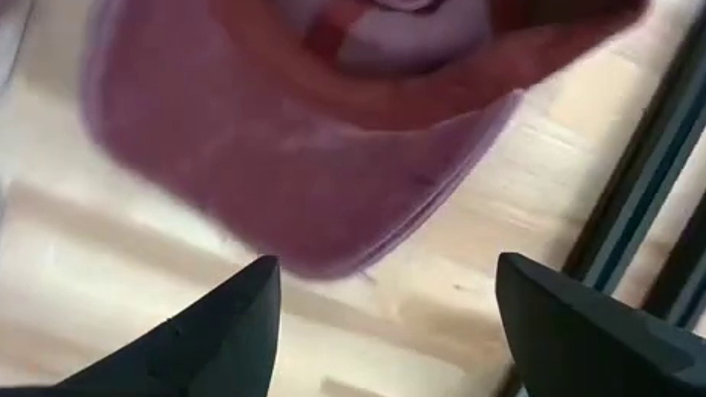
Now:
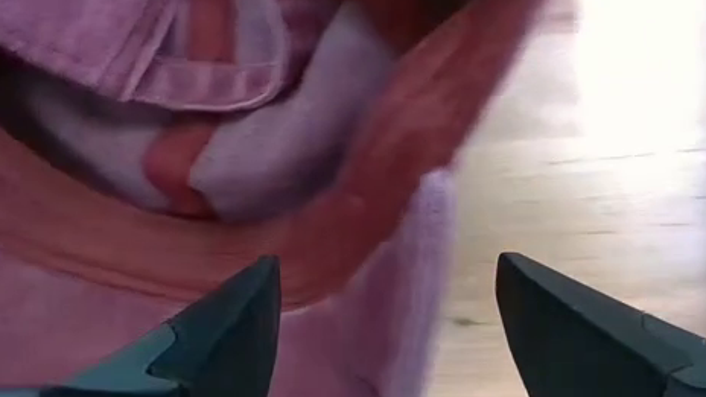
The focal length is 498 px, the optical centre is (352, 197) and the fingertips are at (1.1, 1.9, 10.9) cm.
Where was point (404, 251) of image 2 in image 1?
[484, 119]
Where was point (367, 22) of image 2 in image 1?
out of view
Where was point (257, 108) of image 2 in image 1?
[399, 11]
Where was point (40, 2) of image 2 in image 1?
out of view
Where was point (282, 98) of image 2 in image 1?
[417, 13]
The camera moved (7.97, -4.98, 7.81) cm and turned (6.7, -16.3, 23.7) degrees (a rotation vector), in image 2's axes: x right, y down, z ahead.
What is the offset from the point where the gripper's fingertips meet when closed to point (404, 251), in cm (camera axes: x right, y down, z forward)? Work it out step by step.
In image 1: (484, 119)
Lens distortion: small
Corrected for the turn = (484, 119) rotated by (-6.7, 16.3, -23.7) degrees = (607, 90)
Parallax in x = 607 − 404 = 203 px
Pixels from centre = 607 − 352 = 255 px
Depth = (focal length × move right − pixels from centre × move ahead) / parallax = (498 × 7.97 − 255 × 7.81) / 203 = (3969.06 − 1991.55) / 203 = 1977.51 / 203 = 9.7 cm
Right of the camera = (x − centre x) × depth / focal length = (404 − 352) × 9.7 / 498 = 1.0 cm
Down from the camera = (y − centre y) × depth / focal length = (251 − 197) × 9.7 / 498 = 1.1 cm
Offset = (right, down, depth) − fingertips = (1.0, 1.1, 9.7) − (1.1, 1.9, 10.9) = (-0.1, -0.8, -1.2) cm
Between the fingers? maybe
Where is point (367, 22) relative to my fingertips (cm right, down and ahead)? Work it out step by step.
In image 1: out of view, so can't triangulate
Depth by eye ≈ 13.3 cm
Right of the camera = (x − centre x) × depth / focal length = (367 − 352) × 13.3 / 498 = 0.4 cm
Down from the camera = (y − centre y) × depth / focal length = (22 − 197) × 13.3 / 498 = -4.7 cm
Offset = (right, down, depth) − fingertips = (0.4, -4.7, 13.3) − (1.1, 1.9, 10.9) = (-0.7, -6.6, 2.4) cm
Between the fingers? no
